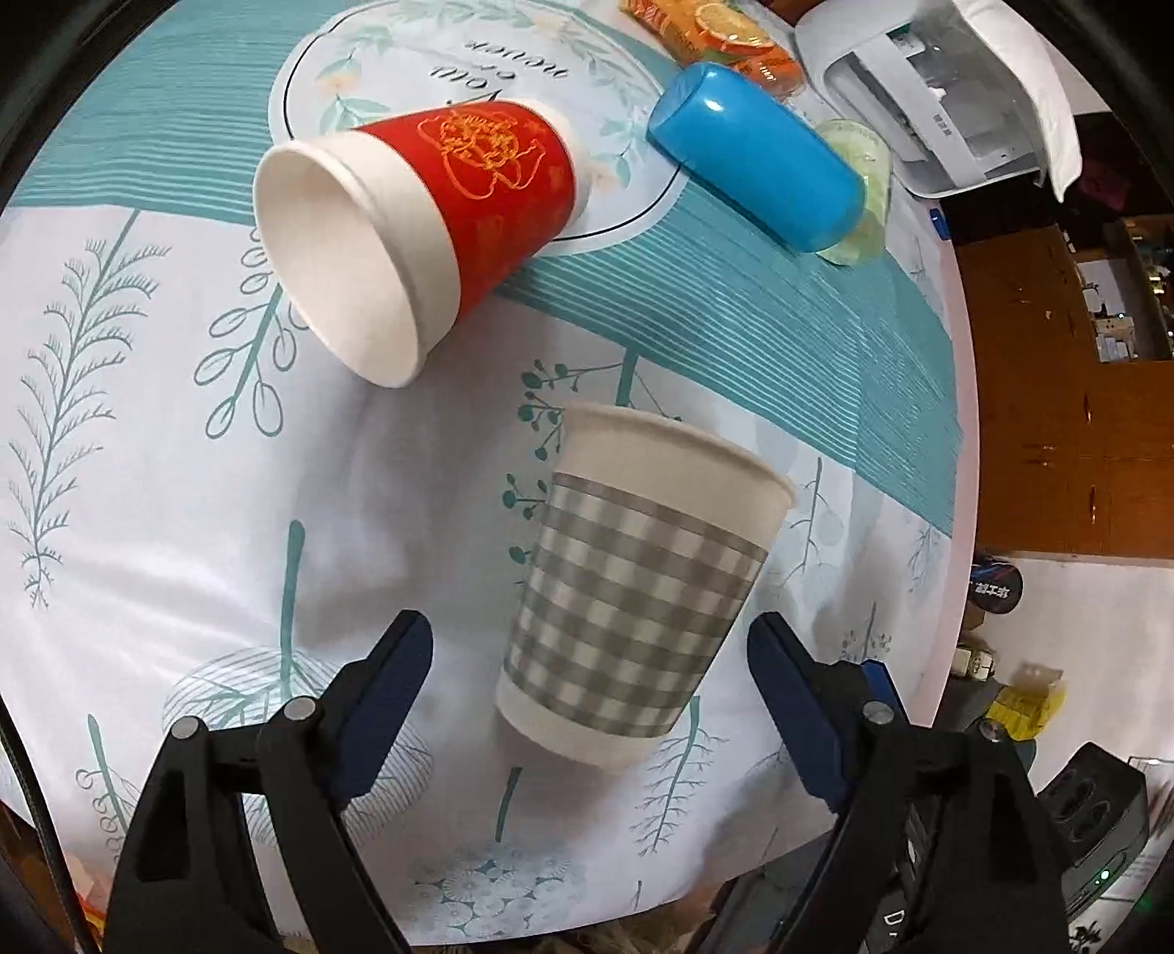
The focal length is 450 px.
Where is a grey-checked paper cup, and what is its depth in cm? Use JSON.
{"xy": [639, 580], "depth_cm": 9.6}
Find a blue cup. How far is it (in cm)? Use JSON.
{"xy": [756, 155], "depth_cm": 14.7}
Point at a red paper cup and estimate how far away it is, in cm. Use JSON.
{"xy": [419, 235], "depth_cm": 7.0}
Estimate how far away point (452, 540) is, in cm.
13.6
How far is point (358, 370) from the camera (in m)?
0.12
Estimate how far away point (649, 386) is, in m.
0.17
